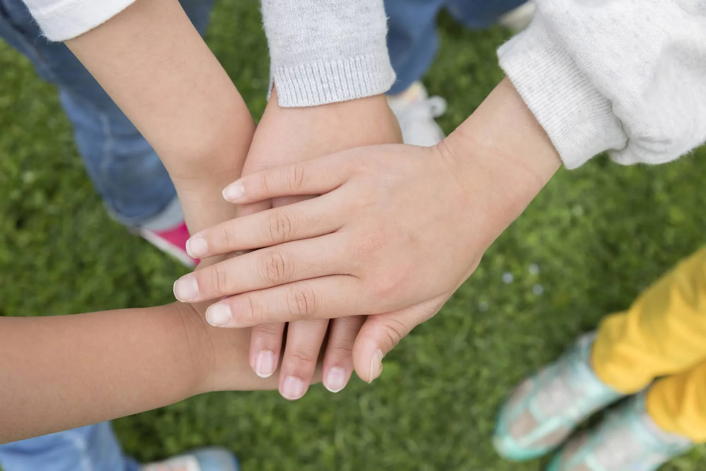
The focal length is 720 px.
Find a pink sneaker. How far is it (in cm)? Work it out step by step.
Location: (171, 242)
Opposite edges: (141, 229), (198, 261)
Size in the image = √((198 - 141)² + (261 - 229)²) = 65 px
Real size ≈ 6.4 cm
Distance = focal length · real size / size in the image = 720 · 6.4 / 65 = 70.9 cm
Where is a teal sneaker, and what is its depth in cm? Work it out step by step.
Location: (551, 404)
Opposite edges: (500, 454), (594, 337)
Size in the image = √((594 - 500)² + (454 - 337)²) = 150 px
Real size ≈ 14.1 cm
Distance = focal length · real size / size in the image = 720 · 14.1 / 150 = 67.7 cm
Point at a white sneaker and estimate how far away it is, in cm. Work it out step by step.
Location: (418, 115)
Opposite edges: (406, 89), (431, 145)
Size in the image = √((431 - 406)² + (145 - 89)²) = 61 px
Real size ≈ 6.1 cm
Distance = focal length · real size / size in the image = 720 · 6.1 / 61 = 72.0 cm
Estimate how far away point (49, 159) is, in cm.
74.2
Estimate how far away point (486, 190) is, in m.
0.48
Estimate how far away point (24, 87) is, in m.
0.76
